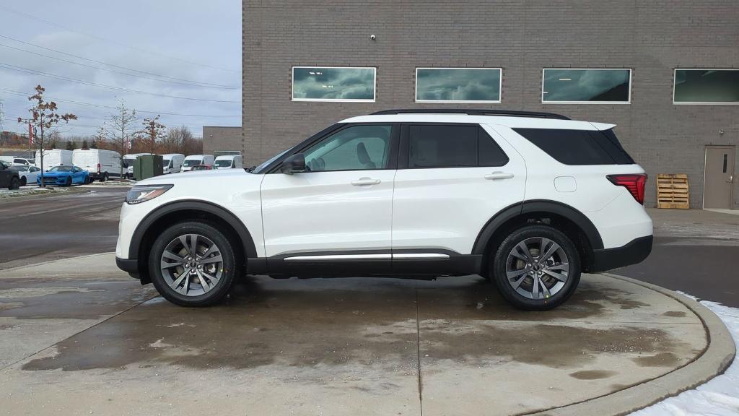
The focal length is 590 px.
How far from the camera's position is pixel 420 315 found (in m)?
5.48

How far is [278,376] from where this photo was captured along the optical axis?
3898 mm

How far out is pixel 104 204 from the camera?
21.7m

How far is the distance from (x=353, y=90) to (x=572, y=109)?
7.00 m

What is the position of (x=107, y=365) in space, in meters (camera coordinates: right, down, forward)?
(-1.82, 1.09, 4.10)

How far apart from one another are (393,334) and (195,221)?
2.20 metres

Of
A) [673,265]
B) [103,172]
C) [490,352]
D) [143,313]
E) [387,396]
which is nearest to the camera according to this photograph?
[387,396]

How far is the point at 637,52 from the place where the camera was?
18469 millimetres

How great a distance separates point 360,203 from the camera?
17.7ft

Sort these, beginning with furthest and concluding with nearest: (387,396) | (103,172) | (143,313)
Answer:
(103,172) > (143,313) > (387,396)

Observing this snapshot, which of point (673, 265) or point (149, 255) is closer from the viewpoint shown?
point (149, 255)

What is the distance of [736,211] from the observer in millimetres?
18297

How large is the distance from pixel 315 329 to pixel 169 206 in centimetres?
182

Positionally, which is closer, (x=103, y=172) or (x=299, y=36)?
(x=299, y=36)

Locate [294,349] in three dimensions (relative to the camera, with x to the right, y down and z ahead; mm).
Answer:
(-566, 1074, 4469)

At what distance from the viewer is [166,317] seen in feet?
17.7

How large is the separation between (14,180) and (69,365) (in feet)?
106

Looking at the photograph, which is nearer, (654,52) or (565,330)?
(565,330)

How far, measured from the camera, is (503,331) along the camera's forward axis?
494 cm

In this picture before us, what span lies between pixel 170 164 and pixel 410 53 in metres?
37.3

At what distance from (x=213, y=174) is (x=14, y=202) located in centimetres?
2136

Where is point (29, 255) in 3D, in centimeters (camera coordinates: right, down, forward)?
(-562, 78, 977)

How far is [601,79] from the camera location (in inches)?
736
